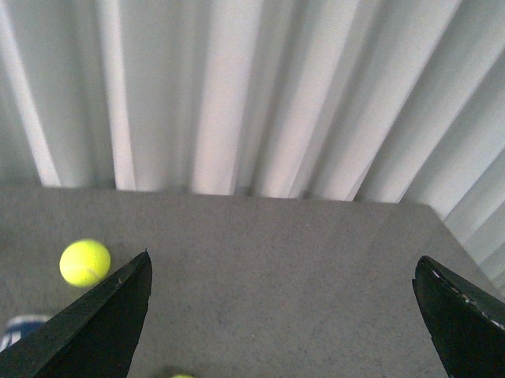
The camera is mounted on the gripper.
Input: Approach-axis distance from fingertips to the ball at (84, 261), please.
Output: 253 millimeters
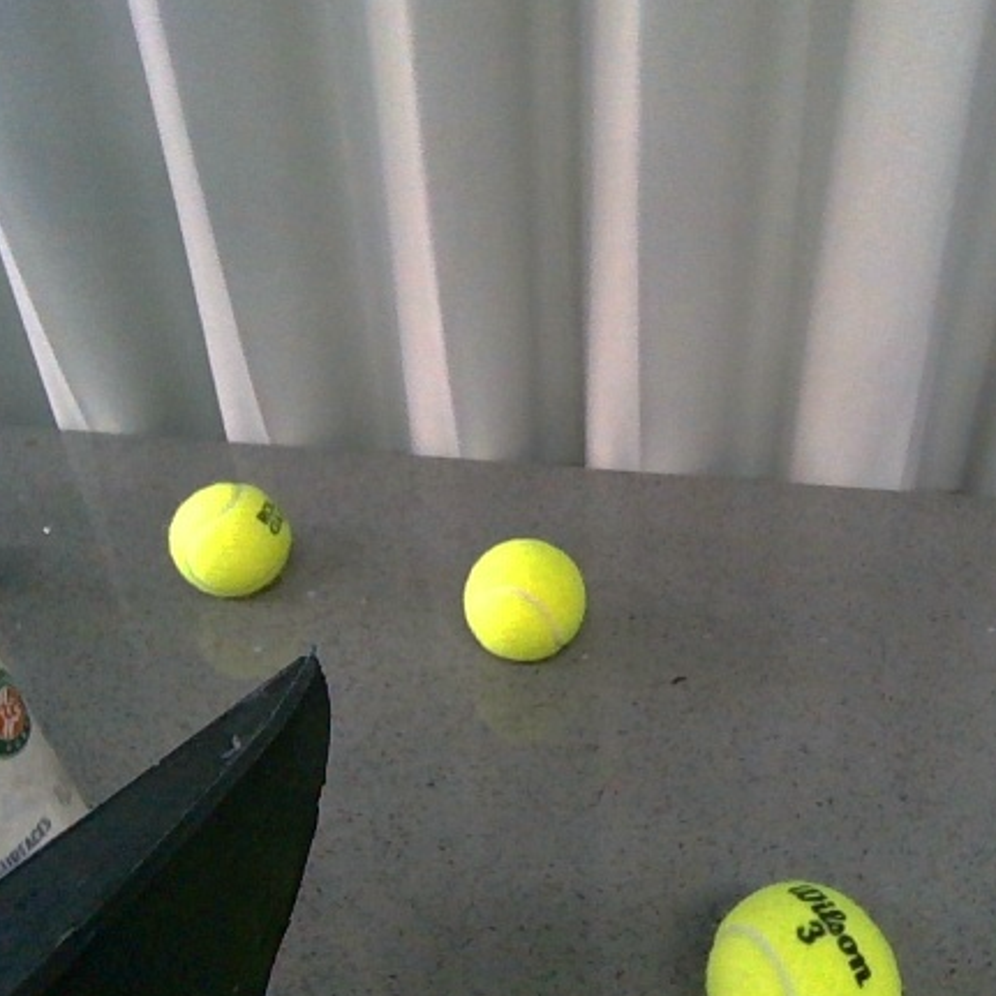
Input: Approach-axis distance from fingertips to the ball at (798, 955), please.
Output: 107 millimeters
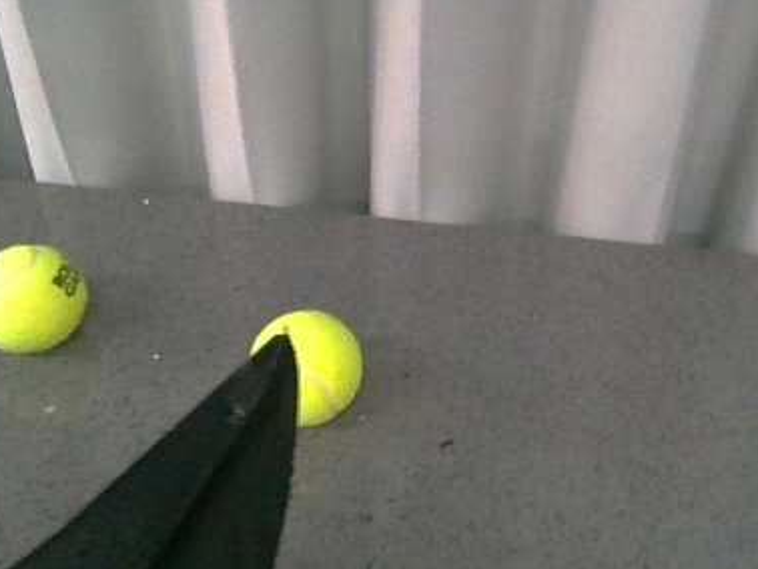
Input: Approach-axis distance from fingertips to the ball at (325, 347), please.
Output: 277 millimeters
